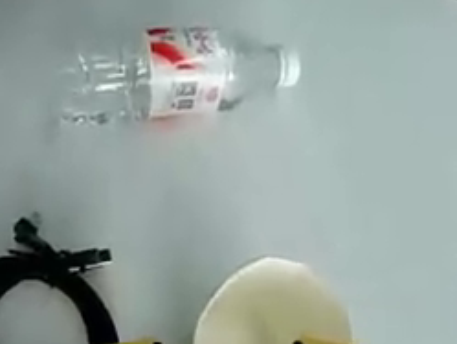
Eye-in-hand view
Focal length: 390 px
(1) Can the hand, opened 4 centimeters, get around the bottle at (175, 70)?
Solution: No
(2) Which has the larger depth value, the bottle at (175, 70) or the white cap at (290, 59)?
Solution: The white cap
